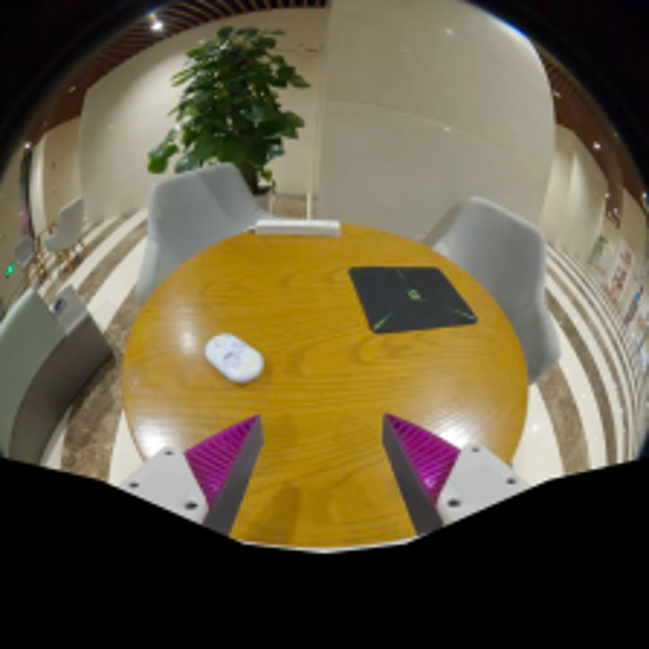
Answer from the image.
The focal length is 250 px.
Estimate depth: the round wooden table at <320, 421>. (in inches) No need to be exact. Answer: Around 13 inches.
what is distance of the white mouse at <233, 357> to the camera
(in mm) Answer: Maybe 350 millimeters.
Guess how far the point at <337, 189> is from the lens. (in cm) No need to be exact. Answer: Depth: 101 centimeters.
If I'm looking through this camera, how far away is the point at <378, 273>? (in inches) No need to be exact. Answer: The point at <378, 273> sits about 23 inches away.
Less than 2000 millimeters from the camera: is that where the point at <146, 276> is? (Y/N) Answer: Y
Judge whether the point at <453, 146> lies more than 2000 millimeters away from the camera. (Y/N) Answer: N
